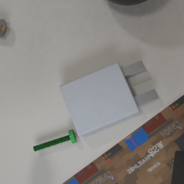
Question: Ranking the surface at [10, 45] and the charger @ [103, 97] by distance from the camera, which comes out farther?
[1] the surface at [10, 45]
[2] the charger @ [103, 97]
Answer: 1

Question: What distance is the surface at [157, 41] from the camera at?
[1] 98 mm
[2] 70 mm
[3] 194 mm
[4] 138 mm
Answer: 3

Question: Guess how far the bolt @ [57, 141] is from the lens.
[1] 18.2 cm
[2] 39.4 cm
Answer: 1

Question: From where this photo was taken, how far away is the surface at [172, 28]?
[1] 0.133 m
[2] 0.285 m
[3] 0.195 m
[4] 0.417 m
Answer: 3

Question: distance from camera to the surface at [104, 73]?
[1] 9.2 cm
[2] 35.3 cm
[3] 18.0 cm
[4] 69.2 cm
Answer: 3

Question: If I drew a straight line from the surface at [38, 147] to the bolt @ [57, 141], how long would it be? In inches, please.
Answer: 0.6 in

